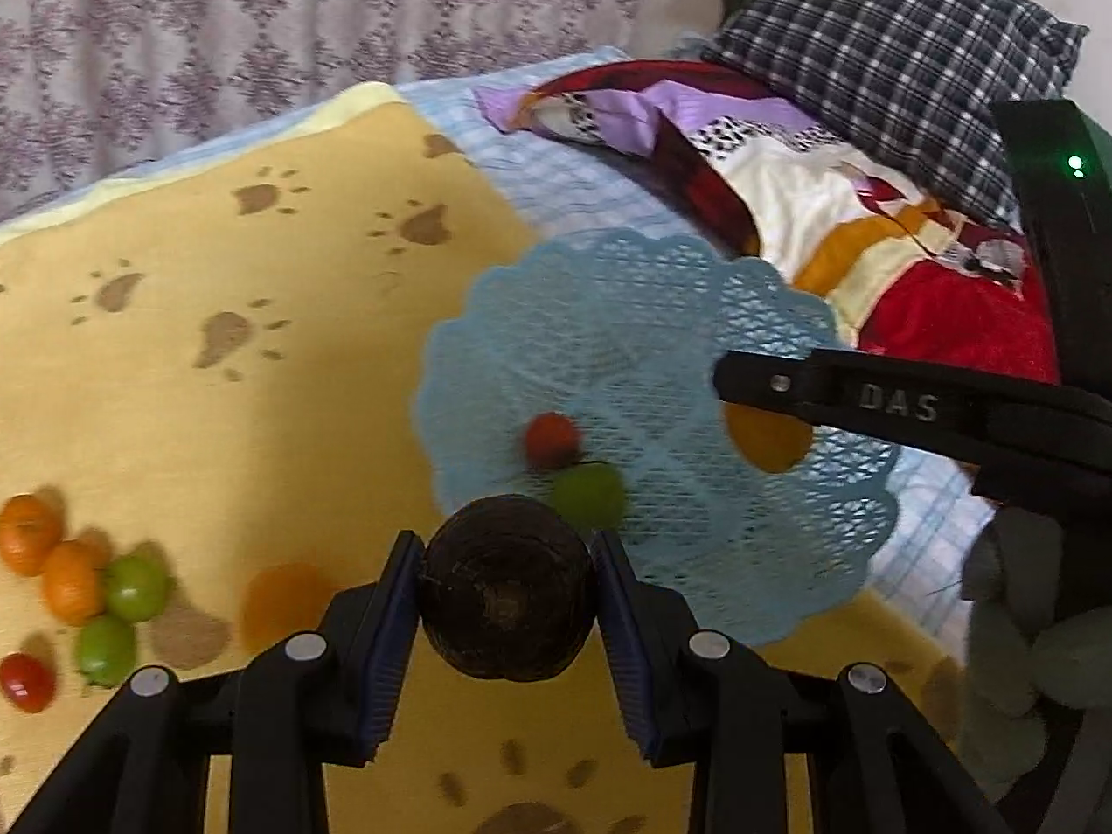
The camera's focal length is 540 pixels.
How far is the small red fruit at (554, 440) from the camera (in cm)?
24.2
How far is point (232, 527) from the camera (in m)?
0.21
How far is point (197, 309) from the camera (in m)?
0.29
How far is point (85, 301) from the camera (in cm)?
28.2
